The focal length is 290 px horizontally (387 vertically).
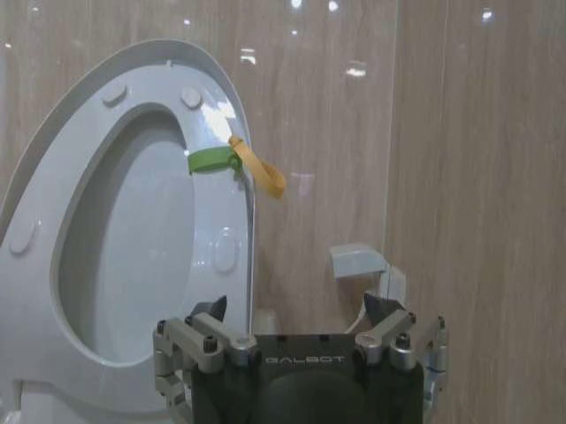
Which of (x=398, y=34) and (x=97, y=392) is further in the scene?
(x=398, y=34)

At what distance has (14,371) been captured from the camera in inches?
15.77

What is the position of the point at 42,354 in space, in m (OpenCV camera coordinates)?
(-0.339, 0.143, 0.393)

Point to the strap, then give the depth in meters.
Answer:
(238, 167), 0.397 meters

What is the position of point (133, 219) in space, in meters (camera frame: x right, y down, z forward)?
(-0.247, 0.002, 0.464)

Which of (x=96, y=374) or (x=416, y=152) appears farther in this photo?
(x=416, y=152)

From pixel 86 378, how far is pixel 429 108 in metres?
0.68

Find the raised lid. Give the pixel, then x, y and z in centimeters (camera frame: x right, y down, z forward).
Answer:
(132, 222), at (-25.0, 0.5, 46.3)

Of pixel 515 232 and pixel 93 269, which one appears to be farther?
pixel 93 269

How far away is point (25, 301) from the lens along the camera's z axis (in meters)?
0.39

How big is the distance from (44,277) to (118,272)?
0.301 feet

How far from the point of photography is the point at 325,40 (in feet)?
2.37

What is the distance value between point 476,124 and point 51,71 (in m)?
0.97

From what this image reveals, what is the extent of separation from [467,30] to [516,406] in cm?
42.0

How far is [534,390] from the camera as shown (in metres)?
0.28

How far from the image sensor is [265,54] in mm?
724

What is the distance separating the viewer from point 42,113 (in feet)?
2.43

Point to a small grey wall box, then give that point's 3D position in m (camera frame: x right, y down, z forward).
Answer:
(359, 260), at (0.147, 0.063, 0.568)

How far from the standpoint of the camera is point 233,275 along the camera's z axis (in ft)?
1.15

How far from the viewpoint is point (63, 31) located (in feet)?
2.45
